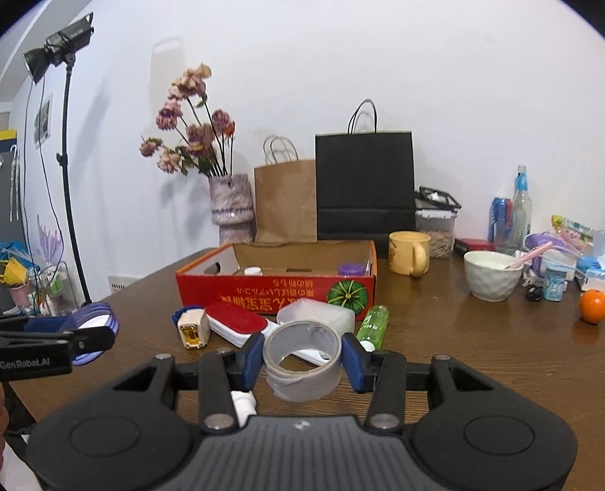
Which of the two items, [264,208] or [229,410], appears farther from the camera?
[264,208]

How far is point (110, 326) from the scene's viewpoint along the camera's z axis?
182mm

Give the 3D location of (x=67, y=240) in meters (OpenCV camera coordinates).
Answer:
(-1.524, -0.212, 1.331)

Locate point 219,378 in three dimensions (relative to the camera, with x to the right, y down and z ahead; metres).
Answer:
(-0.025, 0.031, 0.077)

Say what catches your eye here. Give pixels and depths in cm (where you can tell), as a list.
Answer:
- frosted plastic case (321, 314)
- white handle (242, 323): 36.2 cm
- green spray bottle (373, 325): 33.5 cm
- white bowl (492, 276): 39.0 cm
- yellow mug (410, 251): 55.4 cm
- small cream charger (194, 329): 34.6 cm

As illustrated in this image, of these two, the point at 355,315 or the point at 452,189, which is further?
the point at 452,189

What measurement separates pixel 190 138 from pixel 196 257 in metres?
0.370

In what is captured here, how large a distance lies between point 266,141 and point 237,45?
0.402 meters

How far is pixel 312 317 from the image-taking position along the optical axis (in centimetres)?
34.9

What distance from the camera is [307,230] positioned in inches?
30.56

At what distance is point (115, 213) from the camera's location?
1111 mm

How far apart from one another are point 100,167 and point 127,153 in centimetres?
25.0

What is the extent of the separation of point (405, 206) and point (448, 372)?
0.639m

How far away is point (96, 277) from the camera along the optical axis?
1.319 metres

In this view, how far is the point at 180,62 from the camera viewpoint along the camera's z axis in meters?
0.785

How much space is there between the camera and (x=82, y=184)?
3.730 ft

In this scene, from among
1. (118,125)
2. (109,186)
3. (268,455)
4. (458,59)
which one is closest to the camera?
(268,455)

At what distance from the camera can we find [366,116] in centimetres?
70.4
